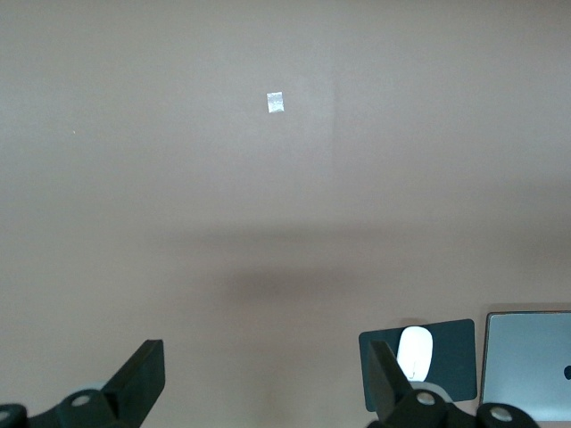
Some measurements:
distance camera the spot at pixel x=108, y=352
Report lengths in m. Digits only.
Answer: 0.626
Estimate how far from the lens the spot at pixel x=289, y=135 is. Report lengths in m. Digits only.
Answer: 0.555
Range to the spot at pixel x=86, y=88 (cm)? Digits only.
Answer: 54.3
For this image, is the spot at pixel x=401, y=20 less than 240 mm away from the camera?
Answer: No
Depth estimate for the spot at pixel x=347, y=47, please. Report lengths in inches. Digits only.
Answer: 20.8
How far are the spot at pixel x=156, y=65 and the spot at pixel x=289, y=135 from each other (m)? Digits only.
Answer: 0.234
